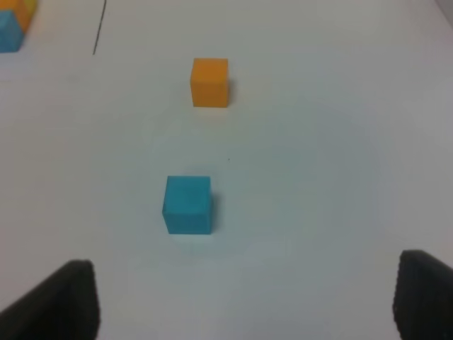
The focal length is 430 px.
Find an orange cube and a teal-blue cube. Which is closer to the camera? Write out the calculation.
Orange cube: at (210, 83), depth ≈ 47.5 cm
Teal-blue cube: at (187, 204), depth ≈ 37.5 cm
Comparison: 37.5 < 47.5
Closer to the camera: teal-blue cube
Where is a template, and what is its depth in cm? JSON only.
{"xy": [14, 24], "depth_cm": 57.8}
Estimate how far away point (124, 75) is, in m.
0.548
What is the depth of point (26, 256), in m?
0.395
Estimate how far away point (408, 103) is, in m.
0.506
